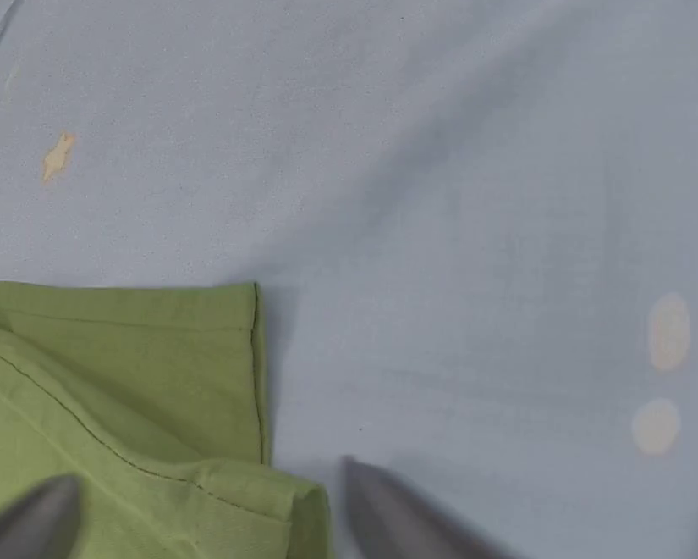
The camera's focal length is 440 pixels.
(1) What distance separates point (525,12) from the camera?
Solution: 0.130 m.
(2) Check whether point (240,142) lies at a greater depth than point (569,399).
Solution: Yes.
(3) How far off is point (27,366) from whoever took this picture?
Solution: 0.139 m.
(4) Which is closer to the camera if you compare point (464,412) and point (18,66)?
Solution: Point (464,412).
